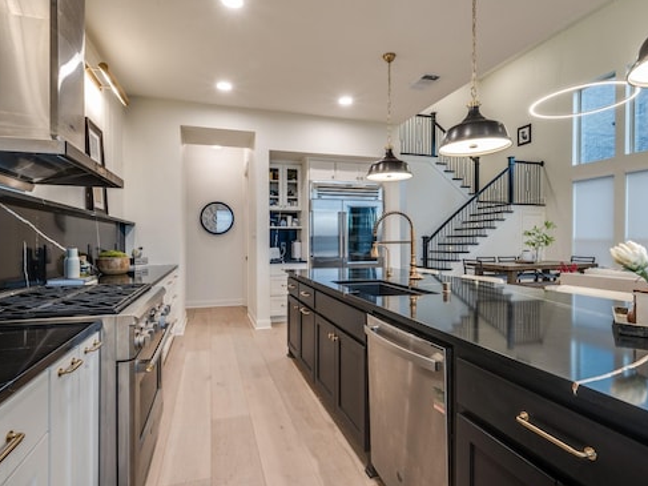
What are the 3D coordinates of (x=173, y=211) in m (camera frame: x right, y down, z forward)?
(-1.92, -0.40, 4.39)

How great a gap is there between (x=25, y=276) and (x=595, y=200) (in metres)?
8.72

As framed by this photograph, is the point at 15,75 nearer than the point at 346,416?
Yes

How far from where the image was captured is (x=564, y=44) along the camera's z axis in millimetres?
7634

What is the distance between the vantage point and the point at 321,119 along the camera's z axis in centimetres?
519

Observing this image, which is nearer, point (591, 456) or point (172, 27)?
point (591, 456)

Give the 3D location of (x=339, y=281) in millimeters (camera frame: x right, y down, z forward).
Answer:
(111, 284, 2553)

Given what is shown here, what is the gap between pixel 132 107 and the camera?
428cm

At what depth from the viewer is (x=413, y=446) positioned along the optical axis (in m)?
1.37

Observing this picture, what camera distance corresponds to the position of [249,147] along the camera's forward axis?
5.40m

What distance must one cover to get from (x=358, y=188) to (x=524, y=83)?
6139mm

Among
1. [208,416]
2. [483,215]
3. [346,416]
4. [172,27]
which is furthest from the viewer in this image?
[483,215]

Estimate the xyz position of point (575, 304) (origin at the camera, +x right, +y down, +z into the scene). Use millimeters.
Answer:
(1152, 283, 1642)

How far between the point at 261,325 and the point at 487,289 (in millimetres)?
3323

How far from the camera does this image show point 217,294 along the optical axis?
6.34m

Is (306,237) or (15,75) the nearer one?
(15,75)

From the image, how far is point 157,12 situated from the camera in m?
2.85

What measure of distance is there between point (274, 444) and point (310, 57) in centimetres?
345

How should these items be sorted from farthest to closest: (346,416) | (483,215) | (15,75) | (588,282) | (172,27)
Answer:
1. (483,215)
2. (588,282)
3. (172,27)
4. (346,416)
5. (15,75)

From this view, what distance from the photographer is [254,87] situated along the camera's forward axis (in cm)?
419

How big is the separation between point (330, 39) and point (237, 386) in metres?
3.21

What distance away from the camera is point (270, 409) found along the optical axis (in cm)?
249

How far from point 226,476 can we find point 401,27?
3585 millimetres
